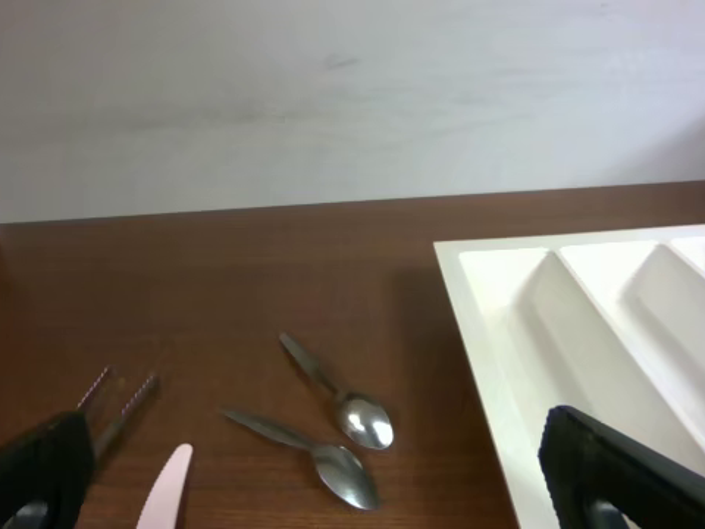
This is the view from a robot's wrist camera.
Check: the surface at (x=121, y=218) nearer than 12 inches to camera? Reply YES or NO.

NO.

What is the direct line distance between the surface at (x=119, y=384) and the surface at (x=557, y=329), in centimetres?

33.2

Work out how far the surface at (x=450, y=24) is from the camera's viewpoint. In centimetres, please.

51.9

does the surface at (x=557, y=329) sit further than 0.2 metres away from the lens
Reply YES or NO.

YES.

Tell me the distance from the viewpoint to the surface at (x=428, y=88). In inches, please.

21.7

